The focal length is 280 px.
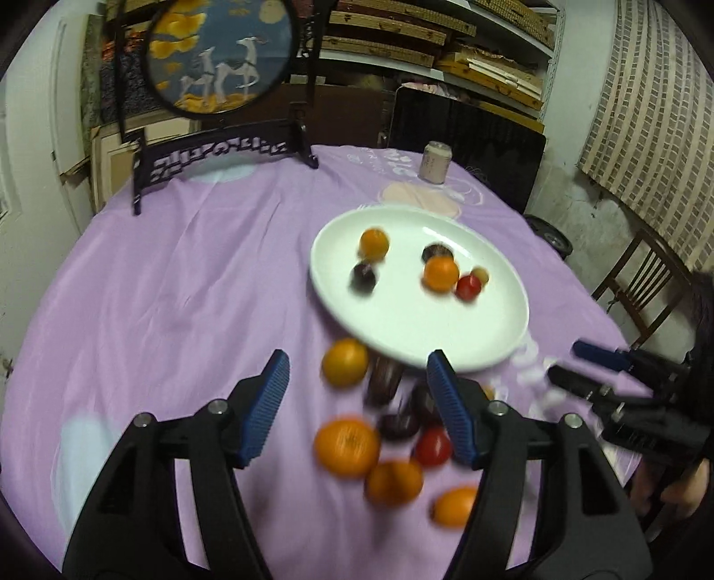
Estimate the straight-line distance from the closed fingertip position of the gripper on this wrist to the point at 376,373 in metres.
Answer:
0.074

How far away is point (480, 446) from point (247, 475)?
16.4cm

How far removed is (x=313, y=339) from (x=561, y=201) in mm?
1732

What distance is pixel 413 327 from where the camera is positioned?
26.6 cm

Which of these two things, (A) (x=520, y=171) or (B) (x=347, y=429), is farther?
(A) (x=520, y=171)

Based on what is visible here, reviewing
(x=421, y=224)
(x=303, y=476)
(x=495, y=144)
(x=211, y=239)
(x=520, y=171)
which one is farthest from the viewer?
(x=520, y=171)

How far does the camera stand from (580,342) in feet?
0.573

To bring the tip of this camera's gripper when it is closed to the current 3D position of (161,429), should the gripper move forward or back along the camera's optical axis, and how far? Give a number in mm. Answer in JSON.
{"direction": "back", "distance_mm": 69}

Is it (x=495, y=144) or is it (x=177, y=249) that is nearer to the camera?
(x=177, y=249)

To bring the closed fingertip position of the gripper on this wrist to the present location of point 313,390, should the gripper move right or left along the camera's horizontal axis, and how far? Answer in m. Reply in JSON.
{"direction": "left", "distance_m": 0.034}

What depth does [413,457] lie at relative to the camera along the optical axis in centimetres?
17.5

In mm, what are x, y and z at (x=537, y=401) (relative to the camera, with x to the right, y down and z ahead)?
(188, 123, 221)

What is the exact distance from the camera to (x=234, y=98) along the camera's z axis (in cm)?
39.8

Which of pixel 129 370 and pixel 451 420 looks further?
pixel 129 370

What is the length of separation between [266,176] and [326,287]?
0.345 meters

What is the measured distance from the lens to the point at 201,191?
1.388ft

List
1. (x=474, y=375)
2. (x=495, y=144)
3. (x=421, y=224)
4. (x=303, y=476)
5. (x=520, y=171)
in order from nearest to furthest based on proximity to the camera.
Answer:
(x=303, y=476) → (x=474, y=375) → (x=421, y=224) → (x=495, y=144) → (x=520, y=171)

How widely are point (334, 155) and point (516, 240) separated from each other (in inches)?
18.00

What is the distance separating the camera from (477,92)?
1.094m

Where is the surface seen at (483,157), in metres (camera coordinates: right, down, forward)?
(0.669, -0.668, 1.238)

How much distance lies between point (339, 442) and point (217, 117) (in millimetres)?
548

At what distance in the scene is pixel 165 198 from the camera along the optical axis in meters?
0.393

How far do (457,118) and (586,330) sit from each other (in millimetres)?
1178

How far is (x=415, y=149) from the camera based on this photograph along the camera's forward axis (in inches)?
46.25

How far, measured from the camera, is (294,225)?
370 mm

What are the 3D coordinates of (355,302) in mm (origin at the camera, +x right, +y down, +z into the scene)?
(-2, 19, 276)

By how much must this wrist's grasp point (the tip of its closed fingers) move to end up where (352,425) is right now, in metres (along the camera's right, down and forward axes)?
(-0.003, 0.059, 0.033)
